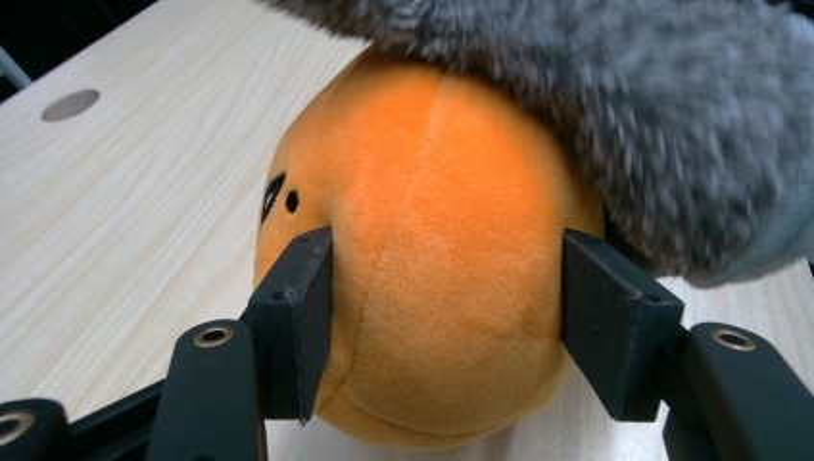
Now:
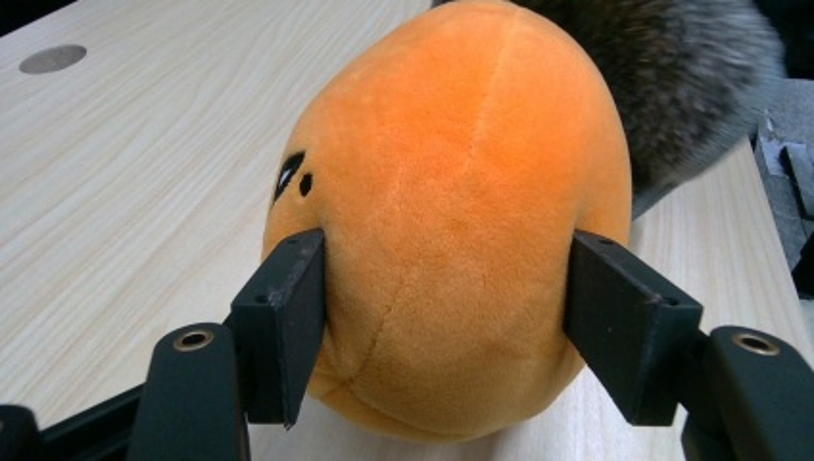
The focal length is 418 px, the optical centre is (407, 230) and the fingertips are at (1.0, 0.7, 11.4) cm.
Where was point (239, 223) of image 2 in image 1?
[243, 252]
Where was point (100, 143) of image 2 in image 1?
[114, 183]
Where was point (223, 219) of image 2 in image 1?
[228, 249]
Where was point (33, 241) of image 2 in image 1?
[57, 283]
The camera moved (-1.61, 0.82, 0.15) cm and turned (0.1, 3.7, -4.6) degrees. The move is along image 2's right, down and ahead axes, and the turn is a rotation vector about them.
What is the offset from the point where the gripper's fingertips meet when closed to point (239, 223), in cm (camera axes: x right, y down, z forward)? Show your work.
Same point in image 1: (243, 252)
Lens distortion: small
Without the rotation = (243, 252) rotated by (-0.1, -3.7, 4.6) degrees = (210, 239)
Parallax in x = 210 − 239 = -29 px
Pixels from centre = 210 − 407 = -197 px
Depth = (focal length × move right − pixels from centre × move ahead) ÷ parallax = (418 × (-1.61) − (-197) × 0.15) ÷ (-29) = (-672.98 − (-29.55)) ÷ (-29) = -643.43 ÷ (-29) = 22.2 cm
Right of the camera = (x − centre x) × depth ÷ focal length = (239 − 407) × 22.2 ÷ 418 = -8.9 cm
Down from the camera = (y − centre y) × depth ÷ focal length = (223 − 230) × 22.2 ÷ 418 = -0.4 cm
From the fingertips = (right, down, depth) − fingertips = (-8.9, -0.4, 22.2) − (1.0, 0.7, 11.4) = (-9.9, -1.1, 10.8) cm
Between the fingers? no
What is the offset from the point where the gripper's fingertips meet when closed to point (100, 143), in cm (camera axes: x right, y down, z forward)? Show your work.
Same point in image 1: (114, 183)
Lens distortion: small
Without the rotation = (114, 183) rotated by (-0.1, -3.7, 4.6) degrees = (77, 156)
Parallax in x = 77 − 100 = -23 px
Pixels from centre = 77 − 407 = -330 px
Depth = (focal length × move right − pixels from centre × move ahead) ÷ parallax = (418 × (-1.61) − (-330) × 0.15) ÷ (-23) = (-672.98 − (-49.5)) ÷ (-23) = -623.48 ÷ (-23) = 27.1 cm
Right of the camera ≈ -20.1 cm
Down from the camera ≈ -5.8 cm
From the fingertips = (right, down, depth) − fingertips = (-20.1, -5.8, 27.1) − (1.0, 0.7, 11.4) = (-21.1, -6.5, 15.7) cm
Between the fingers? no
